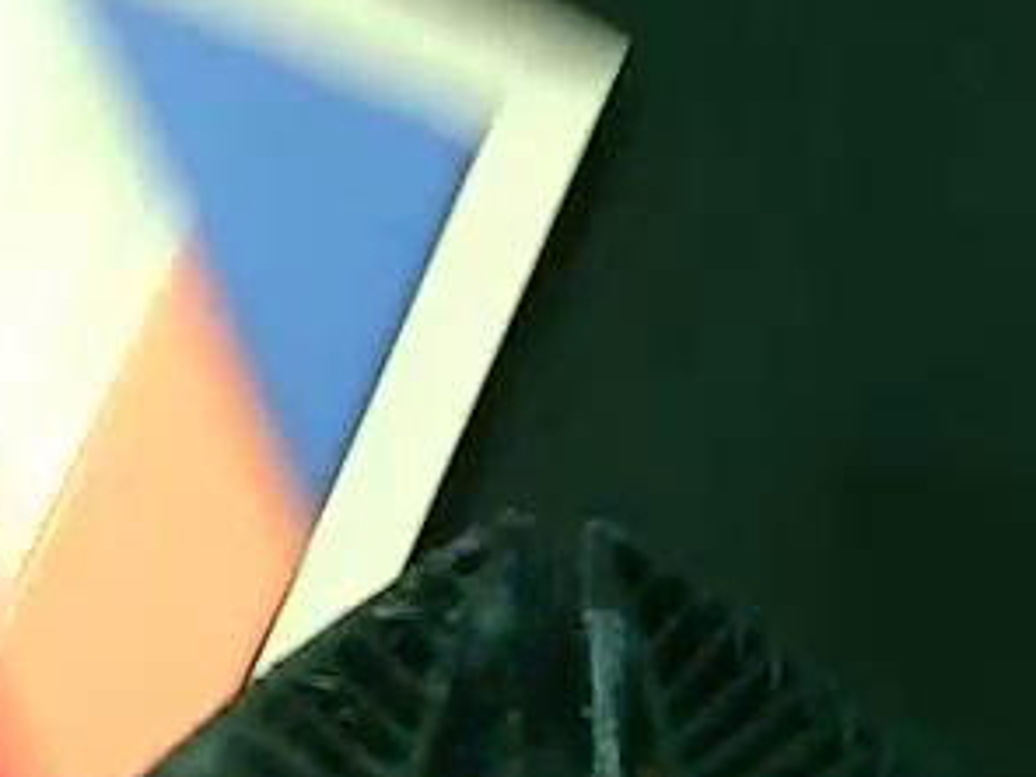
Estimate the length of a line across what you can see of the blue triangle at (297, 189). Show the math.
True size: about 2.7 cm
Opposite edges: (202, 232), (439, 127)
Size in pixels = sqrt((439 - 202)^2 + (232 - 127)^2) = 259 px
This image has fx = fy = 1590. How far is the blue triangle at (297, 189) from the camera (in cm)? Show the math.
Distance from the camera = focal length * true size / size in pixels = 1590 * 2.7 / 259 = 16.6 cm
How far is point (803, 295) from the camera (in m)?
0.18
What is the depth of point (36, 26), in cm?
16.7
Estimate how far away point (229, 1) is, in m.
0.17
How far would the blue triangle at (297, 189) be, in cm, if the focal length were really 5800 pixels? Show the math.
Distance from the camera = focal length * true size / size in pixels = 5800 * 2.7 / 259 = 60.5 cm
